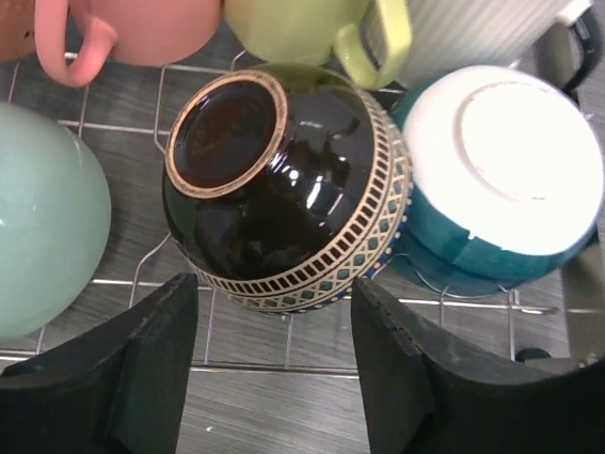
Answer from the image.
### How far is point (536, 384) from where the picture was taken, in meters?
That's 0.043 meters.

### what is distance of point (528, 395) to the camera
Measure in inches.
It's roughly 1.8 inches from the lens.

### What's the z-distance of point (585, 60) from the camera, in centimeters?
I'd say 22.1 centimeters.

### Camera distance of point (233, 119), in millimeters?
I'd estimate 165 millimeters.

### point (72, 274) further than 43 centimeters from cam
No.

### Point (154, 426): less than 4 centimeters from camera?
No.

